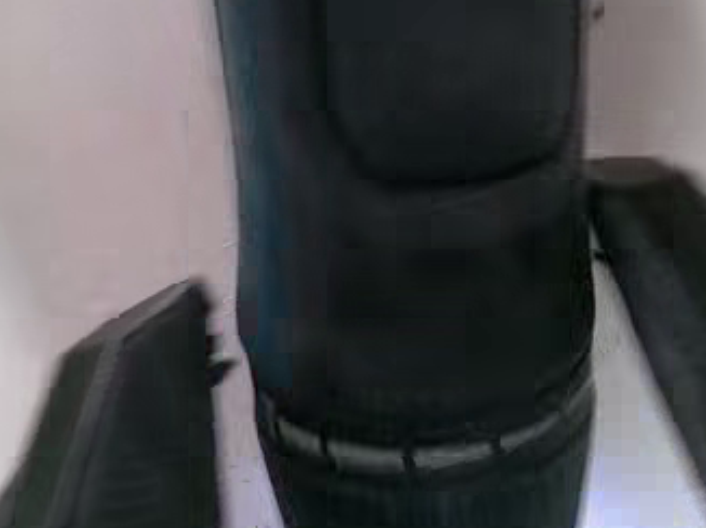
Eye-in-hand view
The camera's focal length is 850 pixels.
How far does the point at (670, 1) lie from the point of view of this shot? 0.088 m.
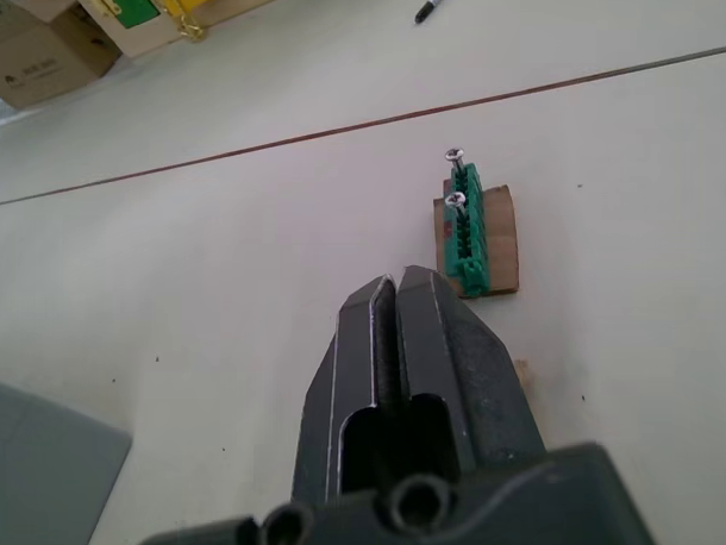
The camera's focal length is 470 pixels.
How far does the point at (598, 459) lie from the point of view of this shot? 0.049 m.
